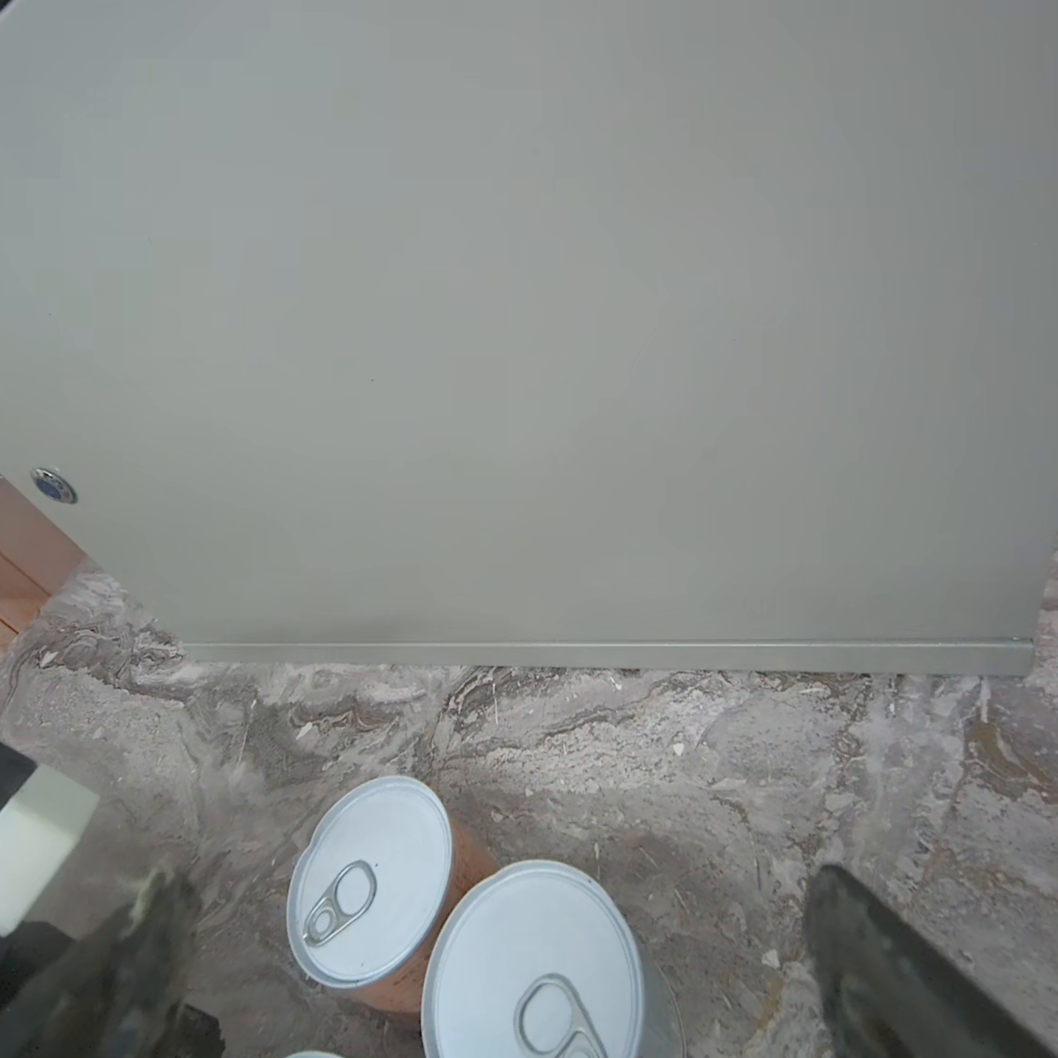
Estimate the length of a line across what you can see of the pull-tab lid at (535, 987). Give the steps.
True size ~ 7.2 cm
Edge pixels: (425, 987), (642, 987)
Size in the image = 642 - 425 = 217 px
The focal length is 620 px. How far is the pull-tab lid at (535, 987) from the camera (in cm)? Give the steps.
Distance from the camera = focal length * true size / size in the image = 620 * 7.2 / 217 = 20.6 cm
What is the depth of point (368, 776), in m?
0.361
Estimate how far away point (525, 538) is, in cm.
29.0
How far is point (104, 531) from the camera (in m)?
0.406
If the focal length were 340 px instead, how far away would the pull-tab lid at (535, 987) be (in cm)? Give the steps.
Distance from the camera = focal length * true size / size in the image = 340 * 7.2 / 217 = 11.3 cm
